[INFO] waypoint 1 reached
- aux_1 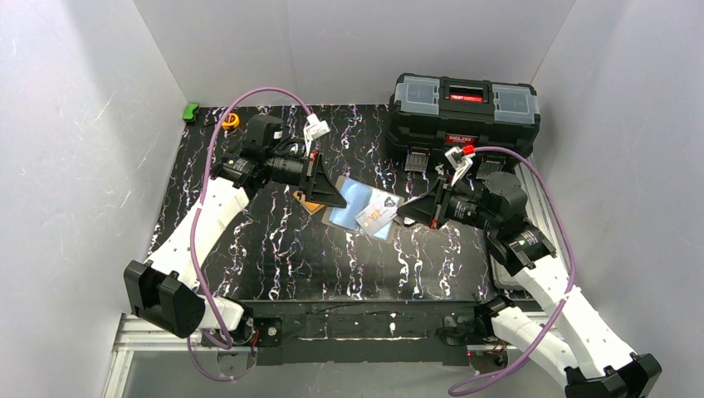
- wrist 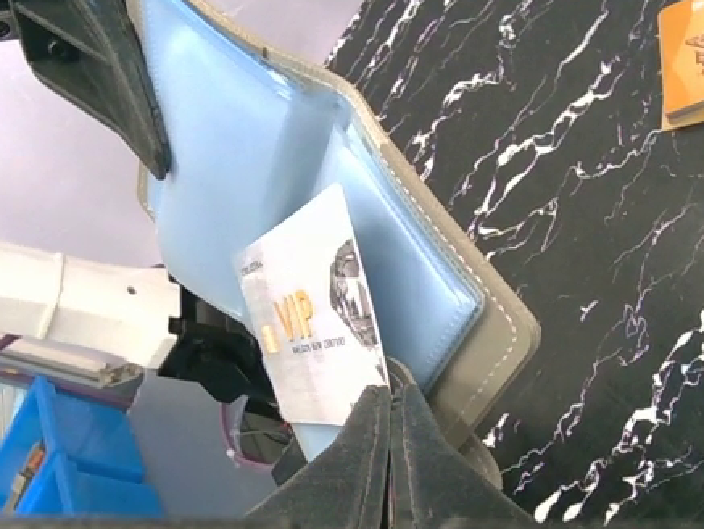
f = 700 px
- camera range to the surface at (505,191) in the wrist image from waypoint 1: 53.8cm
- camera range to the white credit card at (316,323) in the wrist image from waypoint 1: 17.4cm
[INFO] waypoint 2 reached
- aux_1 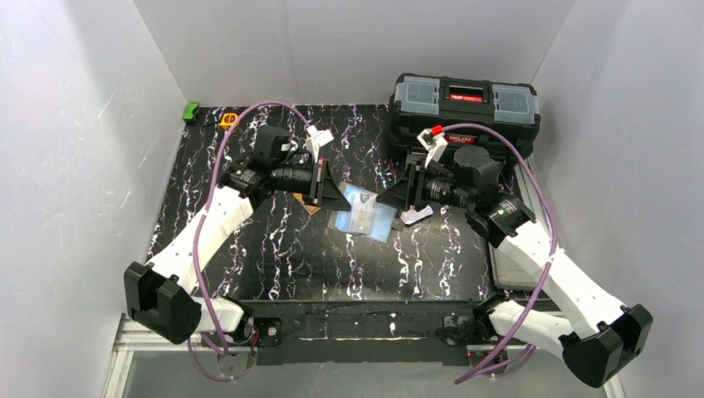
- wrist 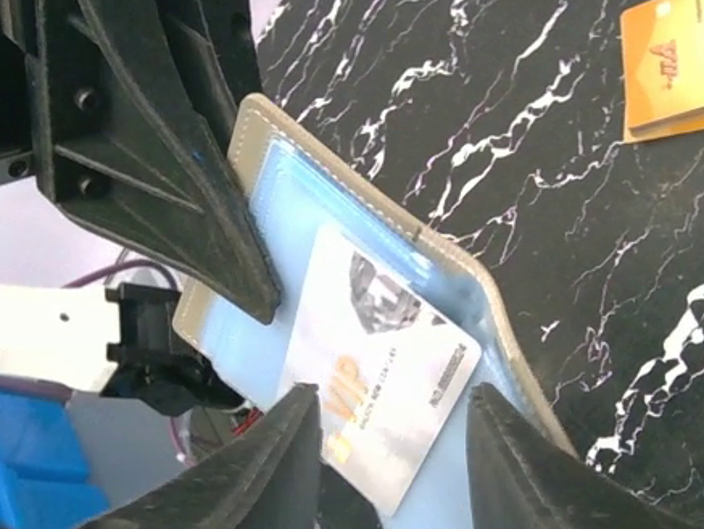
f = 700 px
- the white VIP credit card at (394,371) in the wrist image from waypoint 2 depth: 18.5cm
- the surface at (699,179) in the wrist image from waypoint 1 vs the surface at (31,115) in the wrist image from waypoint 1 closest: the surface at (699,179) in the wrist image from waypoint 1
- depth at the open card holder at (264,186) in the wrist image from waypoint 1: 18.7cm
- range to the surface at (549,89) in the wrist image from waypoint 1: 54.3cm
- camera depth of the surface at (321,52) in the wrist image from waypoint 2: 69.7cm
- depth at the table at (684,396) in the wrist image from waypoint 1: 37.5cm
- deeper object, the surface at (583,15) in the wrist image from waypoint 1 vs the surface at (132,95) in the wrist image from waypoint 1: the surface at (583,15) in the wrist image from waypoint 1
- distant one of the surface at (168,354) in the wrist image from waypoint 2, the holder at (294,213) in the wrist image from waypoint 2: the surface at (168,354) in the wrist image from waypoint 2
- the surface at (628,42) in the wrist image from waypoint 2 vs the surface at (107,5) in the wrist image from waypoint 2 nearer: the surface at (107,5) in the wrist image from waypoint 2
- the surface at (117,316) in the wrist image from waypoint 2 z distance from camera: 51.0cm
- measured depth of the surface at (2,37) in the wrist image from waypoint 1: 25.3cm
